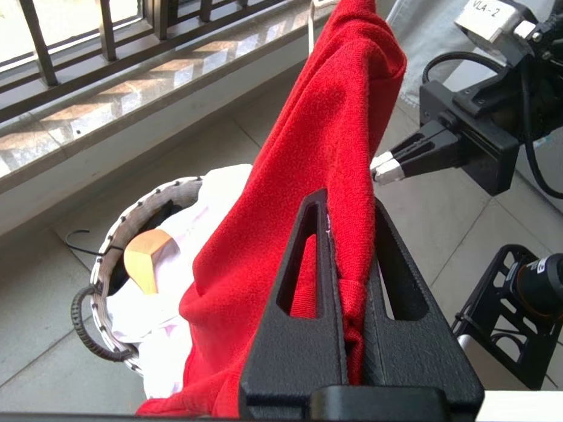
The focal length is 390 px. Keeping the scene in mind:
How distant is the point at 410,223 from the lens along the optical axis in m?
1.30

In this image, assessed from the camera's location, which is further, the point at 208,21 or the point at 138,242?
the point at 208,21

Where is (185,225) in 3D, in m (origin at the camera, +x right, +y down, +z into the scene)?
(-0.171, 0.027, 0.718)

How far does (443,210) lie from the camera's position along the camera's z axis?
1348mm

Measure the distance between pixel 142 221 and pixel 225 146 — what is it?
1.785 ft

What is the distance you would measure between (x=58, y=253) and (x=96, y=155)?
0.868 feet

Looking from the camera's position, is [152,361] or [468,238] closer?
[152,361]

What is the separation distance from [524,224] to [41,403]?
5.087 feet

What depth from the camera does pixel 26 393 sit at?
2.733ft

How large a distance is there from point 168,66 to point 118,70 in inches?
4.93

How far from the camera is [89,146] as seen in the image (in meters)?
0.85

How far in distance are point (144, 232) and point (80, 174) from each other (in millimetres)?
323

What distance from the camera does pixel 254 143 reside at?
127.1 centimetres

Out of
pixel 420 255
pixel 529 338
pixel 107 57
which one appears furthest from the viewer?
pixel 420 255

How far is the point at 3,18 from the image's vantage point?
0.69 metres

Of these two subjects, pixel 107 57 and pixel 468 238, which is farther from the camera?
pixel 468 238

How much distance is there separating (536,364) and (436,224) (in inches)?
30.26

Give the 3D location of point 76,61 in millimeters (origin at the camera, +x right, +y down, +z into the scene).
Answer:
(-414, -303, 822)

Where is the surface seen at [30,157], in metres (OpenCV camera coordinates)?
(-0.469, -0.100, 0.762)

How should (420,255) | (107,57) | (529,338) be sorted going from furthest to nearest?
(420,255) > (107,57) > (529,338)

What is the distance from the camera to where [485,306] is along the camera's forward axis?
23.51 inches

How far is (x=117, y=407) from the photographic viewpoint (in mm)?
865

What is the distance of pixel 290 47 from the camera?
4.044 feet
